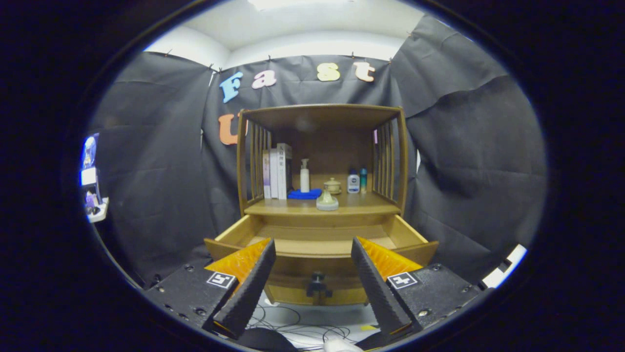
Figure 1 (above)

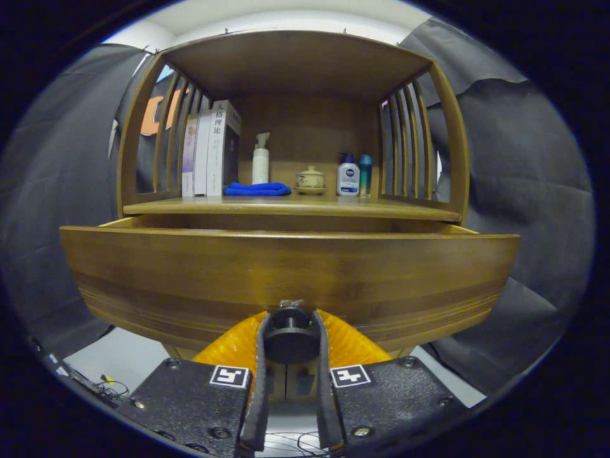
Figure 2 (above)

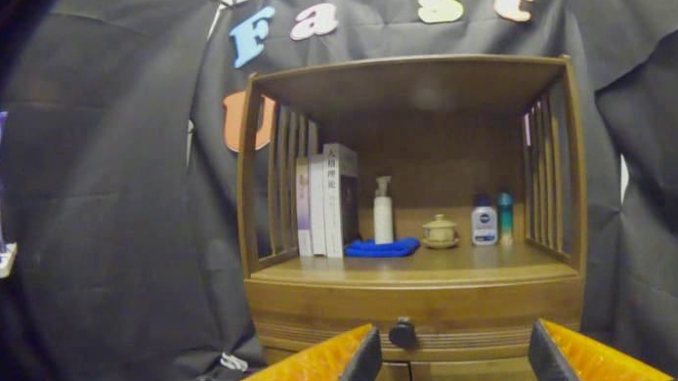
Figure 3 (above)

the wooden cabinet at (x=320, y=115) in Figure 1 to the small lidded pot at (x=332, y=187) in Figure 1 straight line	37.3 cm.
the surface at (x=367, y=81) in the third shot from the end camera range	104.7 cm.
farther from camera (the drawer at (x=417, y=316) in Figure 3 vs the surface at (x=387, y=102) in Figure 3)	The surface at (x=387, y=102) in Figure 3.
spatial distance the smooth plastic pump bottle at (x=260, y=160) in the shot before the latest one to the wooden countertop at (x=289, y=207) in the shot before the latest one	33.3 cm.
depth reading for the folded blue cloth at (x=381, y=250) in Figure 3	64.6 cm.
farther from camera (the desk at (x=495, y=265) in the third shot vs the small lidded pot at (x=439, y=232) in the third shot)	The small lidded pot.
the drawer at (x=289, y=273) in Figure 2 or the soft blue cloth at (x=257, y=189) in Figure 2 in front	The drawer.
